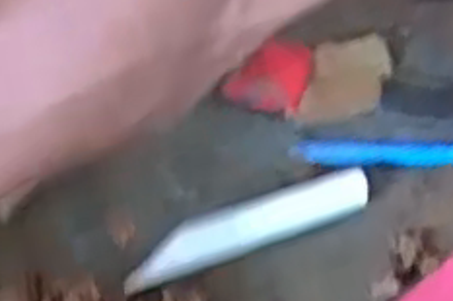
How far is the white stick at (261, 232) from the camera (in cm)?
61.7
